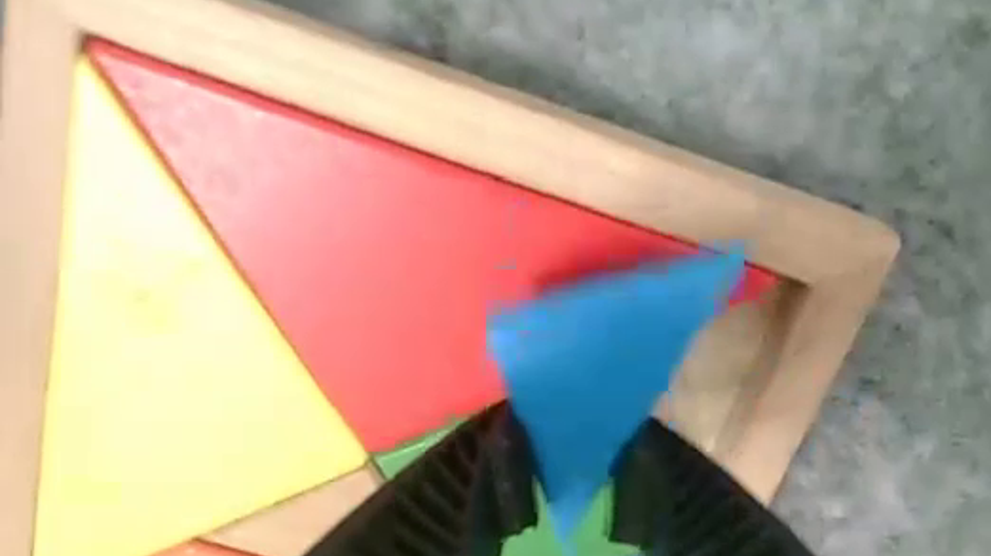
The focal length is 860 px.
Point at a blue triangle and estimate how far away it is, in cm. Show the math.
Position in the image: (602, 357)
Endpoints: (507, 307), (656, 401)
Span in pixels = sqrt((656 - 507)^2 + (401 - 307)^2) = 176 px
Real span ≈ 2.4 cm
Distance from the camera = focal length * real span / span in pixels = 860 * 2.4 / 176 = 11.7 cm
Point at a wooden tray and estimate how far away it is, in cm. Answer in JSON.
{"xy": [836, 253], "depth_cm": 11.9}
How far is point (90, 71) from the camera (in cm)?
11.1
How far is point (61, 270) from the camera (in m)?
0.122
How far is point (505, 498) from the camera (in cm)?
11.0
